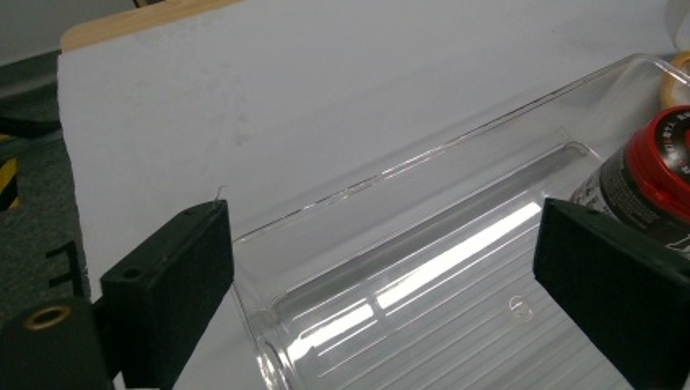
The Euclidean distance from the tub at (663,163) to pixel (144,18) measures 45.1 centimeters.
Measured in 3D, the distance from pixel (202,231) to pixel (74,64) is 35.4 centimeters.
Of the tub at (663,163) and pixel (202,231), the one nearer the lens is pixel (202,231).
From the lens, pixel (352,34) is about 34.0 centimeters away.
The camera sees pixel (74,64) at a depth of 32.5 centimeters.
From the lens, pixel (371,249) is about 22.3 centimeters away.
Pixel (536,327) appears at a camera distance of 19.5 centimeters.
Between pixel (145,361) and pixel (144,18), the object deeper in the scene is pixel (144,18).
